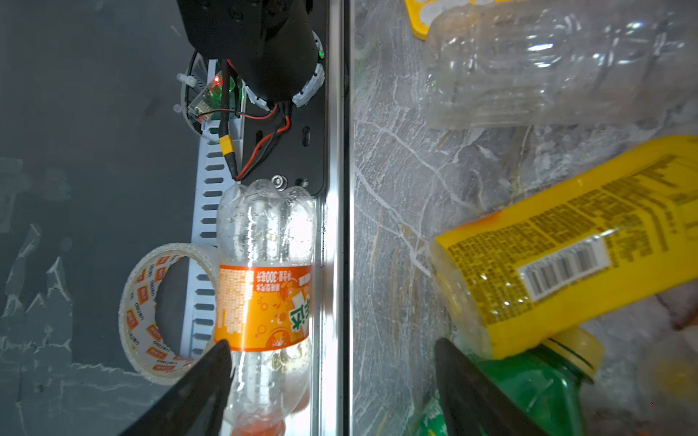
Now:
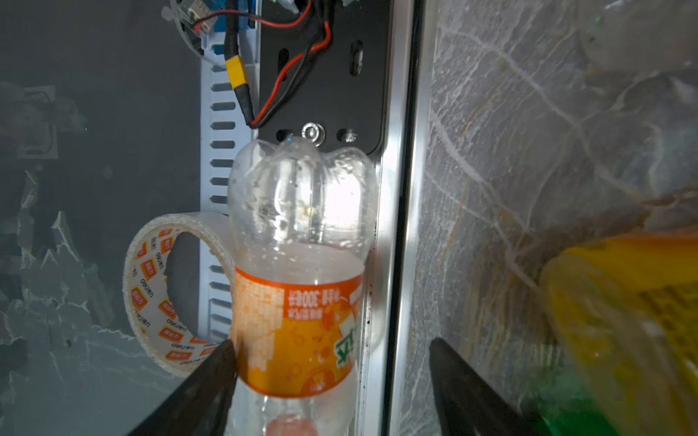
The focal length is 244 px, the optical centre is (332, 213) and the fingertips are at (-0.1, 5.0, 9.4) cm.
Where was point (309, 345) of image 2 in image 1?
[271, 310]
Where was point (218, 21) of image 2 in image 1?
[215, 114]
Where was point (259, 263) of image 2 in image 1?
[237, 258]
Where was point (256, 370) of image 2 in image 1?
[233, 333]
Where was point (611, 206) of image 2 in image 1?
[463, 217]
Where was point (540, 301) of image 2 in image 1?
[435, 284]
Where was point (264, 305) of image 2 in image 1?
[240, 284]
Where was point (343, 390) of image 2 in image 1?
[298, 353]
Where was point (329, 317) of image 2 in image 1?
[284, 291]
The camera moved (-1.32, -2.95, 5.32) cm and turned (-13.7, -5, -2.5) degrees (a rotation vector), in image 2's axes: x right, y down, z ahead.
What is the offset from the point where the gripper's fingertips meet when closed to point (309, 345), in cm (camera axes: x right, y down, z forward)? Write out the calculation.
Match in image 1: (271, 310)
Lens distortion: small
With the camera's turn undone = (271, 310) rotated by (13.7, 5, 2.5) degrees = (294, 244)
Disparity in y = 244 - 345 = -101 px
Pixels from centre = 244 - 213 = 31 px
Depth = (focal length * move down - pixels from centre * move ahead) / disparity = (244 * (-2.95) - 31 * 5.32) / (-101) = (-719.8 - 164.92) / (-101) = -884.72 / (-101) = 8.8 cm
Right of the camera ≈ -0.8 cm
Down from the camera ≈ 4.4 cm
Offset = (right, down, depth) - fingertips = (-0.8, 4.4, 8.8) - (-0.1, 5.0, 9.4) = (-0.7, -0.6, -0.6) cm
Between the fingers? yes
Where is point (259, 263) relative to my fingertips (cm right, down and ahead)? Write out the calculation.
Match in image 1: (237, 258)
Lens distortion: small
With the camera's turn undone = (237, 258) rotated by (13.7, 5, 2.5) degrees = (261, 195)
Disparity in y = 195 - 263 = -68 px
Pixels from centre = 195 - 213 = -18 px
Depth = (focal length * move down - pixels from centre * move ahead) / disparity = (244 * (-2.95) - (-18) * 5.32) / (-68) = (-719.8 - (-95.76)) / (-68) = -624.04 / (-68) = 9.2 cm
Right of the camera = (x - centre x) * depth / focal length = (259 - 332) * 9.2 / 244 = -2.8 cm
Down from the camera = (y - centre y) * depth / focal length = (263 - 213) * 9.2 / 244 = 1.9 cm
Offset = (right, down, depth) - fingertips = (-2.8, 1.9, 9.2) - (-0.1, 5.0, 9.4) = (-2.7, -3.1, -0.2) cm
Between the fingers? no
